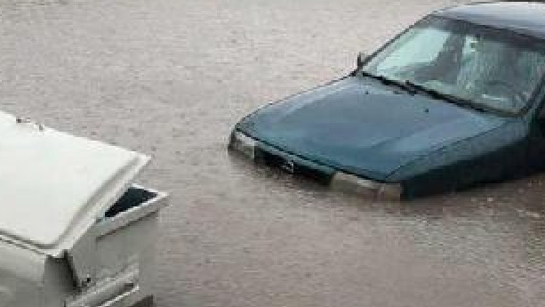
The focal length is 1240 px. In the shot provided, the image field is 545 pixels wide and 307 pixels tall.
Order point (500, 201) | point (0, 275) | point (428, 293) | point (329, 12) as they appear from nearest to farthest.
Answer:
point (0, 275) → point (428, 293) → point (500, 201) → point (329, 12)

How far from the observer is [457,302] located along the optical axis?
779cm

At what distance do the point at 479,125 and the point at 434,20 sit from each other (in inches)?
66.9

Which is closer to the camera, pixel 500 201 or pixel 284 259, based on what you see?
pixel 284 259

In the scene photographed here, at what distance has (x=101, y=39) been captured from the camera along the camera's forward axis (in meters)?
15.0

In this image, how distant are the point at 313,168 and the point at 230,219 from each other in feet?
3.17

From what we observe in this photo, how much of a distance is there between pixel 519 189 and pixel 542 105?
735 mm

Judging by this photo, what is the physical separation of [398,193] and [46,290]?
12.0 feet

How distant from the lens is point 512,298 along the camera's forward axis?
312 inches

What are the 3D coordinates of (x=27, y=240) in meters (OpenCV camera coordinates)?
(-1.25, 0.45, 6.34)

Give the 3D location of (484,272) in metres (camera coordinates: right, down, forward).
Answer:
(1.43, 0.81, 8.34)

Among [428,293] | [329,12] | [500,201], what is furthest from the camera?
[329,12]

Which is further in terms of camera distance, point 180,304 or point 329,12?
point 329,12

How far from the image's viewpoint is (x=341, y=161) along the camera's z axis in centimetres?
956

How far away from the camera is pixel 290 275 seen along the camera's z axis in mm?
8039

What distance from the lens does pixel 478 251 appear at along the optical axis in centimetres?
871

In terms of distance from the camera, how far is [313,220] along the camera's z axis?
29.6ft

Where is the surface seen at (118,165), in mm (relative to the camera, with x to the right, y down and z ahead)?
(-841, 68, 6781)

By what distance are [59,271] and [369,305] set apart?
6.92 ft

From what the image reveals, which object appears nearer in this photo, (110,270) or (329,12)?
(110,270)

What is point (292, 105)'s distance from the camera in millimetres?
10439

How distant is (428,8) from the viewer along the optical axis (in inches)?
725

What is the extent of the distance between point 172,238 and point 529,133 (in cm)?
331
